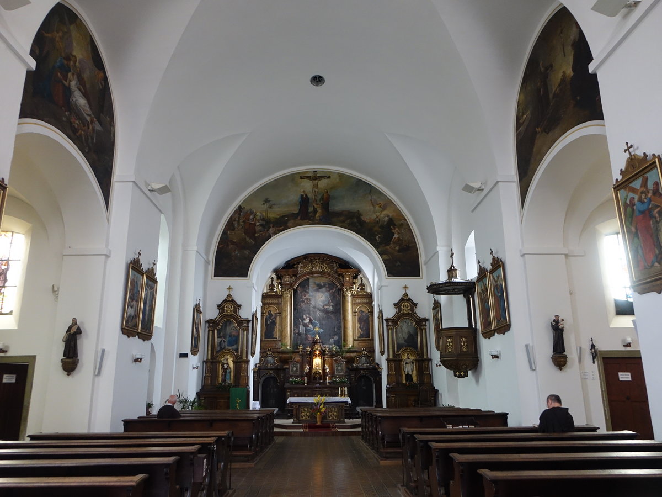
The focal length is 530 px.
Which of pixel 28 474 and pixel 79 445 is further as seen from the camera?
pixel 79 445

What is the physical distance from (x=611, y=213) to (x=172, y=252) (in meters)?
11.0

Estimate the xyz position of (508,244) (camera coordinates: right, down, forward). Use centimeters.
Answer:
(311, -7, 923)

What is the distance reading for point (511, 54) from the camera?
9258mm

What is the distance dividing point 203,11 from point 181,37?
0.59 meters

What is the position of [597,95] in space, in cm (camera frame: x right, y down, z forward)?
(353, -203, 698)

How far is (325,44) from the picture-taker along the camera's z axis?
10.7 m

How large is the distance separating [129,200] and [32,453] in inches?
213

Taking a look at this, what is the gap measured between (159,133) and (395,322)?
995cm

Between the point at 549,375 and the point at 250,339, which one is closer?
the point at 549,375

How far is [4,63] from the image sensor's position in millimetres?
5566

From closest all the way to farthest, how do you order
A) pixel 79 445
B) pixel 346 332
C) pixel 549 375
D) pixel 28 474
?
pixel 28 474, pixel 79 445, pixel 549 375, pixel 346 332

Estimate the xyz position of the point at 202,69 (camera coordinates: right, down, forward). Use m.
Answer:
(-2.50, -3.48, 10.23)

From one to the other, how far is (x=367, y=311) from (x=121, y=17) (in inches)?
695

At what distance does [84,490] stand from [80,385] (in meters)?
5.15

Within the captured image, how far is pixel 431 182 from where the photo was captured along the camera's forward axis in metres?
15.0

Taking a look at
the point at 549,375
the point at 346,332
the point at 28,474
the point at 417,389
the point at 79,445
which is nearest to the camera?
the point at 28,474

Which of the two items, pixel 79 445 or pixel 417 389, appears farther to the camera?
pixel 417 389

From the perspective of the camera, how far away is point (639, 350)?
9.73 metres

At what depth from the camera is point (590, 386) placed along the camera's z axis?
8984 mm

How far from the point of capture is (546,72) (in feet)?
27.5

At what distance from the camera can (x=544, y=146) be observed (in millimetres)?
8461

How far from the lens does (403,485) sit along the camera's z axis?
7566mm
